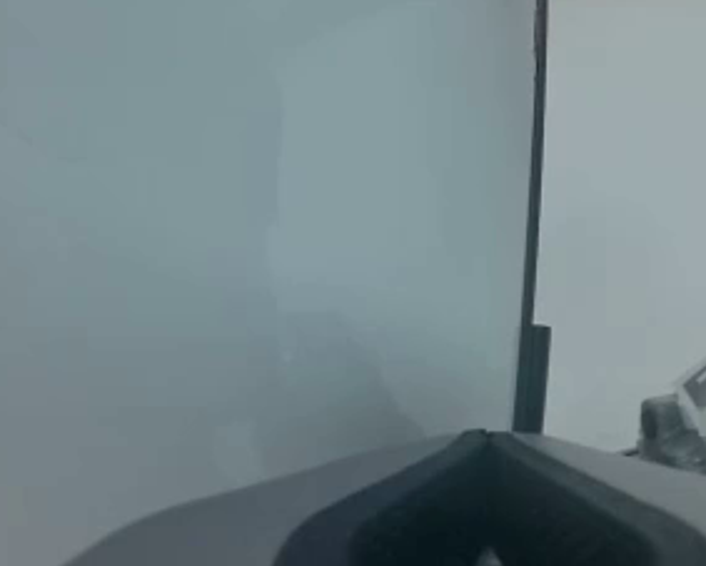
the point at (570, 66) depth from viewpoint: 88.0 centimetres.
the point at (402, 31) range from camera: 16.7 centimetres.
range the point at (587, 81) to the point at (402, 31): 101.7 centimetres.
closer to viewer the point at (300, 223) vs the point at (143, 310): The point at (143, 310).
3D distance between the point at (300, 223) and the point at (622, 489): 12.2 centimetres.
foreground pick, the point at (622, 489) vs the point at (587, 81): The point at (622, 489).
